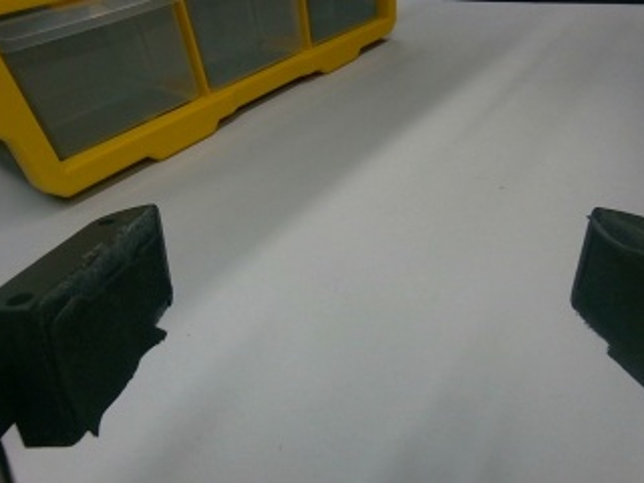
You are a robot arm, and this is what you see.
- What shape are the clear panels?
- Roughly rectangular
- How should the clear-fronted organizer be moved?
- Keep it level, drawers shut
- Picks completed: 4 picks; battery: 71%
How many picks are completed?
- 4 picks have been completed.
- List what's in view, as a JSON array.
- ["yellow drawer unit", "white surface", "dark gripper fingers"]
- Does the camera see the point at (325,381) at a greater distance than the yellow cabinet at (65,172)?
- no
